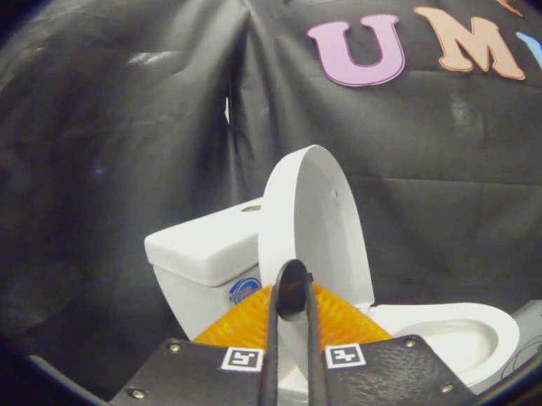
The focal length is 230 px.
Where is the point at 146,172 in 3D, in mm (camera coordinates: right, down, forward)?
(-292, -79, 480)

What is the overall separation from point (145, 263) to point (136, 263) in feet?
0.072

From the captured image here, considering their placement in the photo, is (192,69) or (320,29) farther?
(320,29)

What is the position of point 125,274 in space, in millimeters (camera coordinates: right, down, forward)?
(-358, 197, 455)

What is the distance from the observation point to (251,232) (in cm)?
22.0

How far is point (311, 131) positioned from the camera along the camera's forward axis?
2.404 feet

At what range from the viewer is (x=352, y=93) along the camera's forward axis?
2.075 ft

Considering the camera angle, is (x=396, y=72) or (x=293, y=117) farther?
(x=293, y=117)

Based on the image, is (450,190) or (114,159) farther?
(450,190)

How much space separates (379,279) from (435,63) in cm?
86.3

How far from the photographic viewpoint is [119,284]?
44.3 centimetres

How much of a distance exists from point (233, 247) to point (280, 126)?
2.138 feet

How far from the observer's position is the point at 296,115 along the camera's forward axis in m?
0.731

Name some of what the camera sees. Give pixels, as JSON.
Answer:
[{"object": "white toilet", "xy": [462, 342]}, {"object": "pale floor", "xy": [539, 321]}]

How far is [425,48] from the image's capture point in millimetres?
430

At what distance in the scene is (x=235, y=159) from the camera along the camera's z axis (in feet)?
2.248

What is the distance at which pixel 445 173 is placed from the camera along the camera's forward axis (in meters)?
0.532

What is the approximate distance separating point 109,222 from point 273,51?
0.850 meters
